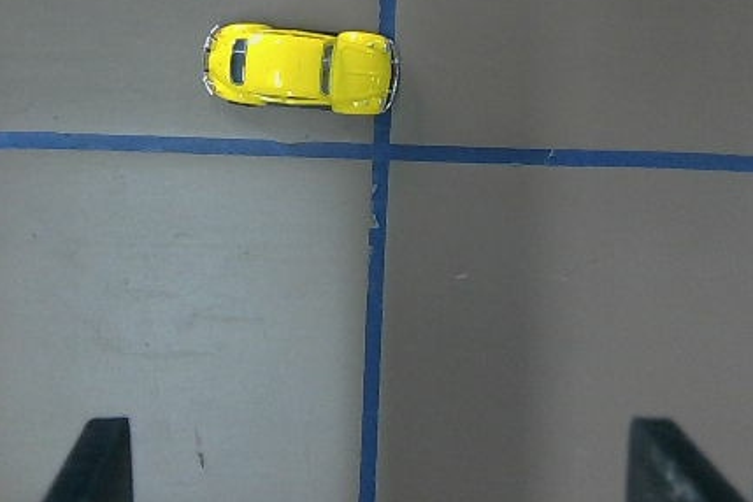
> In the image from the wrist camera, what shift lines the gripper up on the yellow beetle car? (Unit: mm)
44 mm to the left / 69 mm up.
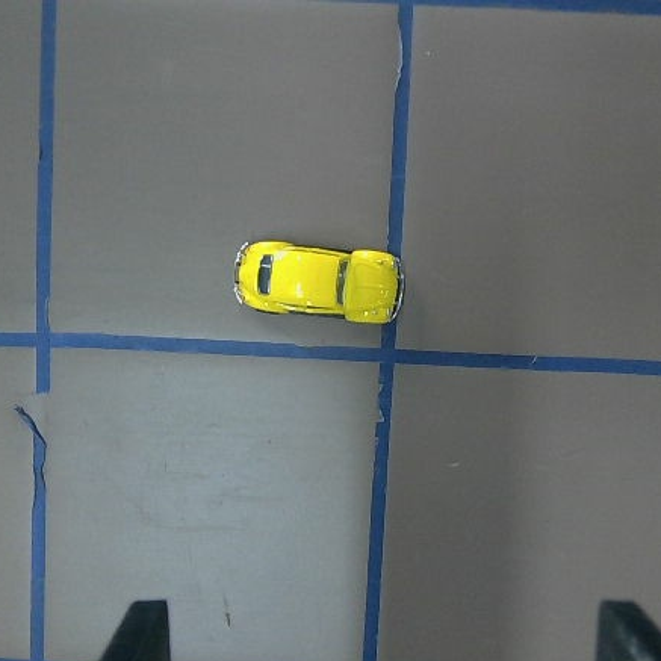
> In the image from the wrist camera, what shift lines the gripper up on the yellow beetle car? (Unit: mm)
42 mm to the left / 82 mm up.
